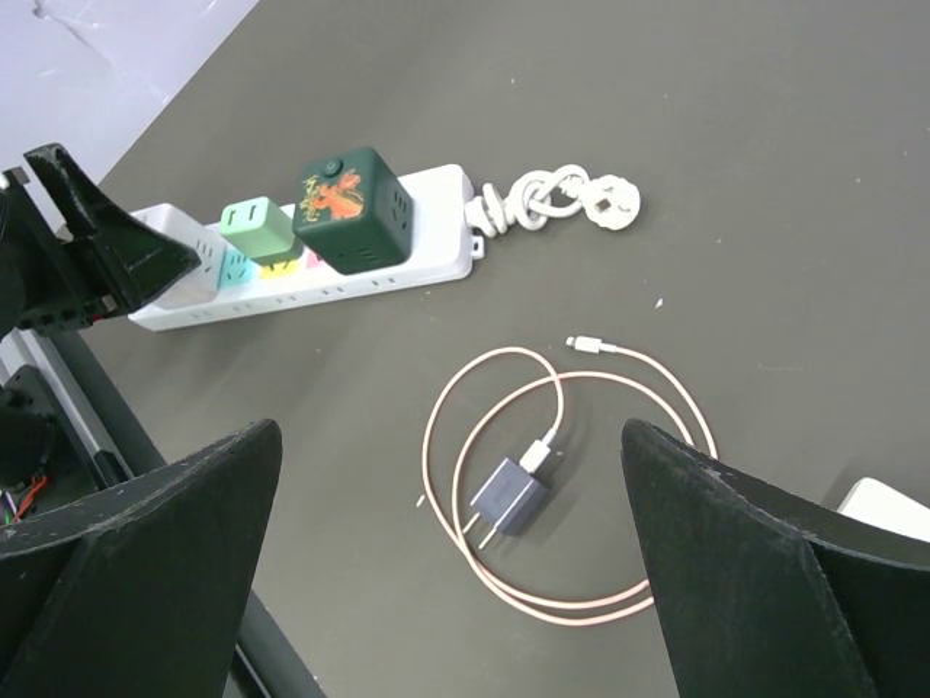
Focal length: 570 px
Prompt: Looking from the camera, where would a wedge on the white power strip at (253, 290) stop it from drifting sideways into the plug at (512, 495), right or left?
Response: right

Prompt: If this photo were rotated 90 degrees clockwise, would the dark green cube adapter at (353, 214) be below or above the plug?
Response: above

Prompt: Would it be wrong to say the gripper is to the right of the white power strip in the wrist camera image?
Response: no

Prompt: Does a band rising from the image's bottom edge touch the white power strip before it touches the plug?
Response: no

